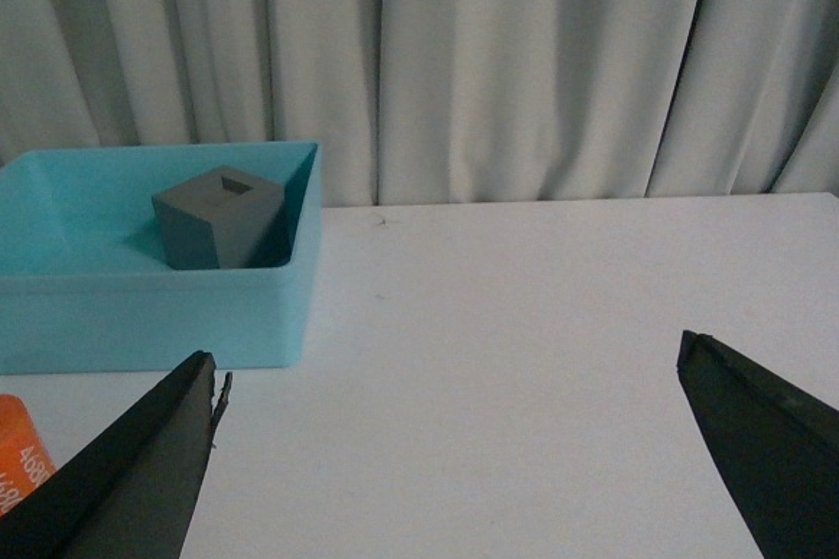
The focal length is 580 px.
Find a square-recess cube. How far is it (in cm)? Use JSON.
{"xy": [221, 218], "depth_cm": 50.5}
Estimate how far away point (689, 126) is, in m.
0.632
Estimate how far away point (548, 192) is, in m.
0.698
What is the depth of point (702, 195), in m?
0.692
